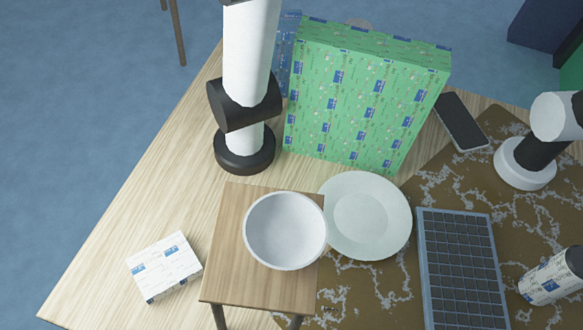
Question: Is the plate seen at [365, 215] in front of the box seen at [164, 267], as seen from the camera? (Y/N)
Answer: N

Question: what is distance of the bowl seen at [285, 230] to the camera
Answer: about 50.4 cm

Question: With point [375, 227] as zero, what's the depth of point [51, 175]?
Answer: about 80.0 cm

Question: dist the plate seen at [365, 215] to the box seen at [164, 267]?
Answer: about 34.1 cm

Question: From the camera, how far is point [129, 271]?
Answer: about 67.3 cm

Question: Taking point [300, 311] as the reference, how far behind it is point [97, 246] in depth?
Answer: about 23.1 cm

